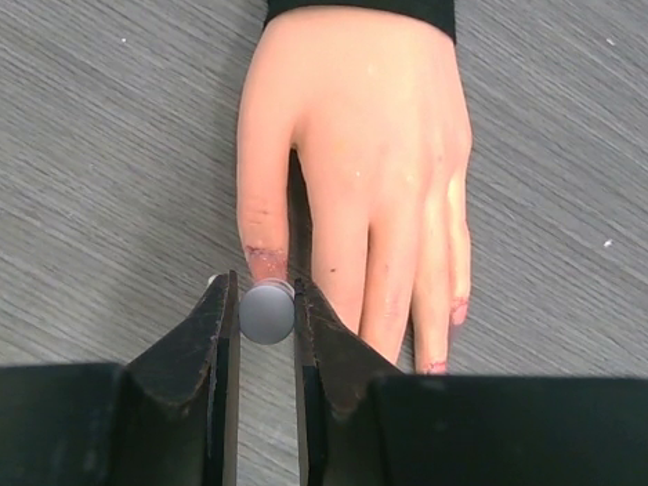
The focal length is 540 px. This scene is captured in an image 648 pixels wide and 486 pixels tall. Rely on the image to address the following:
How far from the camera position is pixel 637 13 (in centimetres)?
25.2

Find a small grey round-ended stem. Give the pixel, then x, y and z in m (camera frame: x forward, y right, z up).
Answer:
(267, 311), at (0.137, -0.014, -0.017)

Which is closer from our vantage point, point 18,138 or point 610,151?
point 18,138

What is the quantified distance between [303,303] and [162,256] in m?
0.090

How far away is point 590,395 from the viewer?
1.39 inches

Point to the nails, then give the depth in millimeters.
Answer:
(265, 264), 181 millimeters

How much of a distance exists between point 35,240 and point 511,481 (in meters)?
0.190

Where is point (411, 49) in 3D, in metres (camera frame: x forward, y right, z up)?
(0.177, 0.028, 0.063)

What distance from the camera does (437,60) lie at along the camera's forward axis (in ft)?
0.602

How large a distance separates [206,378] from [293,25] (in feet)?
0.427

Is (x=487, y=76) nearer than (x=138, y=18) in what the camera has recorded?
No

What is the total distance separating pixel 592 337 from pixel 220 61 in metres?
0.194

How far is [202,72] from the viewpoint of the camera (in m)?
0.200

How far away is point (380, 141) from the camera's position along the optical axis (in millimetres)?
175

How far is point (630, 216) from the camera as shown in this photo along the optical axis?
0.249 m

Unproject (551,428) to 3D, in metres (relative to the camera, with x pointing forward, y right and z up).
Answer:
(0.034, 0.014, -0.011)

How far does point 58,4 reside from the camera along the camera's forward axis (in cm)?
18.7

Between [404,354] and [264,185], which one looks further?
[404,354]

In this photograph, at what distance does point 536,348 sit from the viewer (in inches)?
9.26
